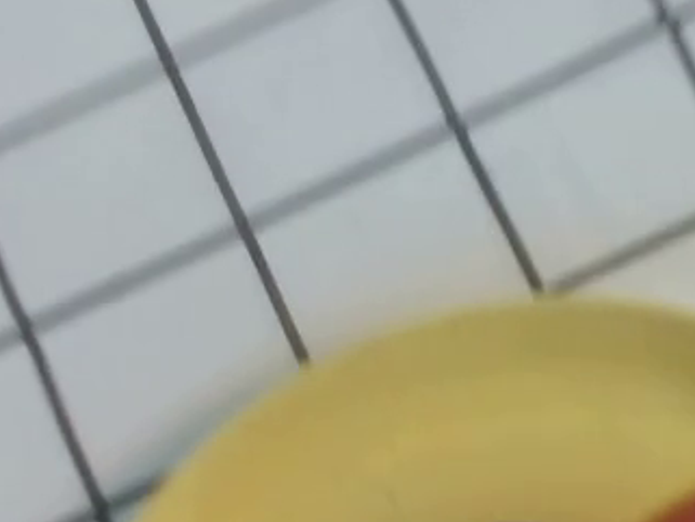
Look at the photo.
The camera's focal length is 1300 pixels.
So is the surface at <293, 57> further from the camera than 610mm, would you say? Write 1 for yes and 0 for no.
0
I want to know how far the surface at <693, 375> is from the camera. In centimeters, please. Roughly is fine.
24cm or so.
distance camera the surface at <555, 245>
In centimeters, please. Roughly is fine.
Its depth is about 26cm.
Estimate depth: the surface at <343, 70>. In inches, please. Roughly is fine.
Roughly 11in.
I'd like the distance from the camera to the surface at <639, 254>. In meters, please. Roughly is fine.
Close to 0.26m.
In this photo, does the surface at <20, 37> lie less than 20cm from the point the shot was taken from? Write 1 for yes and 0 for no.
0
